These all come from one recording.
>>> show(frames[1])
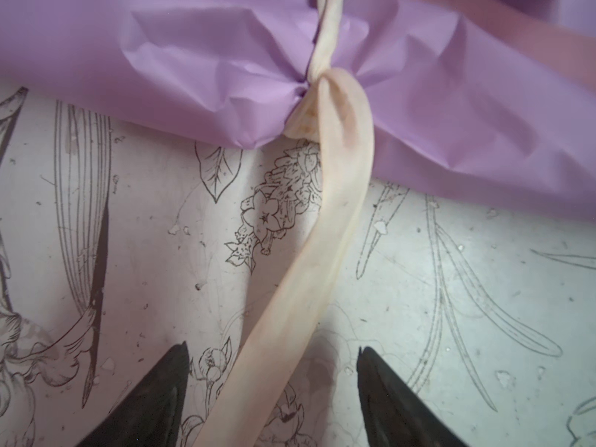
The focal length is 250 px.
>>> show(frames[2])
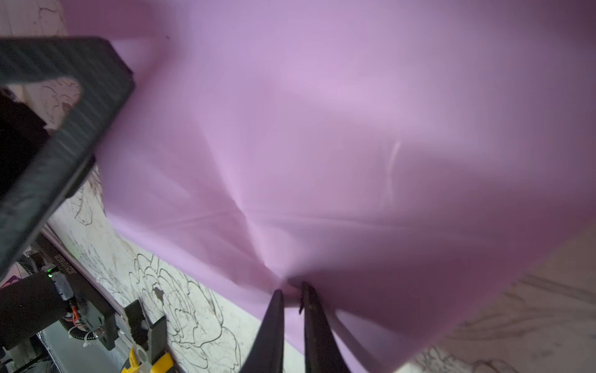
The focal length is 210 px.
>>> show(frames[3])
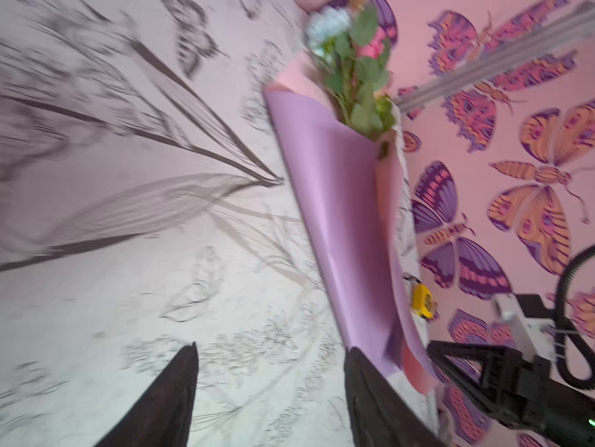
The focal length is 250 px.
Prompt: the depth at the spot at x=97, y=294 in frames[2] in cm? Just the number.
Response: 24.5

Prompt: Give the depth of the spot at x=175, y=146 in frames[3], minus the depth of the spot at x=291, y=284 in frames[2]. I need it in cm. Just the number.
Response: 11.2

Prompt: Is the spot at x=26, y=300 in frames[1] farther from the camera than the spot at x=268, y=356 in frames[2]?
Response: yes

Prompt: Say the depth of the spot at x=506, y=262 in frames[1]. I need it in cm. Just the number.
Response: 11.7

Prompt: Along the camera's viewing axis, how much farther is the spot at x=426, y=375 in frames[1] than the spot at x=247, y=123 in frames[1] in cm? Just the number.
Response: 2.4

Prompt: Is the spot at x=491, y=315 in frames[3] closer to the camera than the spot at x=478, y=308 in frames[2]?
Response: no

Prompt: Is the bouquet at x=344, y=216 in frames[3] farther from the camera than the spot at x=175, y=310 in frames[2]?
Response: yes

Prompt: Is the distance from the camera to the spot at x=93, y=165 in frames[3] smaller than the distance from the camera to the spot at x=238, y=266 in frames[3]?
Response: yes

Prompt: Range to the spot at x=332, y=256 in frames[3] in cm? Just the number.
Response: 32.3

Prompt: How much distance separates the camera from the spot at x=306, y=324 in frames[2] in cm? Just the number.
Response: 7.3

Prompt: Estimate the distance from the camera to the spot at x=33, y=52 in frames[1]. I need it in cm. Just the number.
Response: 7.6

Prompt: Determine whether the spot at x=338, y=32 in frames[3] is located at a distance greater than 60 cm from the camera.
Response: no

